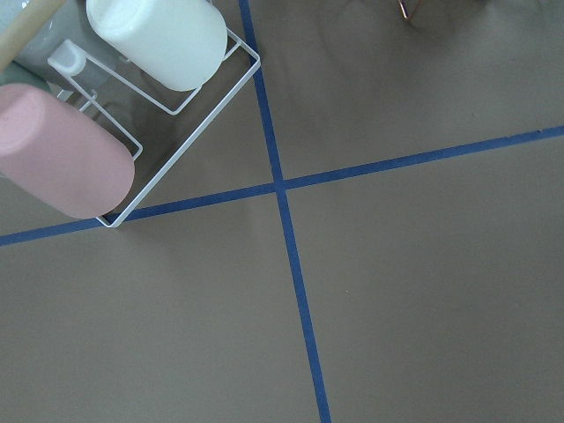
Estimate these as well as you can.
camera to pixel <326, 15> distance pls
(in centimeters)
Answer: That's 41.6 centimeters.
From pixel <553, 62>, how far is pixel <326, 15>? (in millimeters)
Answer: ~232 millimeters
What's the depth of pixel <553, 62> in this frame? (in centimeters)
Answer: 40.7 centimeters, roughly.
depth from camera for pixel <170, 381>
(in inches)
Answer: About 15.5 inches.
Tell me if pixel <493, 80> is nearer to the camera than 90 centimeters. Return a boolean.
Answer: true
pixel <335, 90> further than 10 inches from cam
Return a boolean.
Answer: true
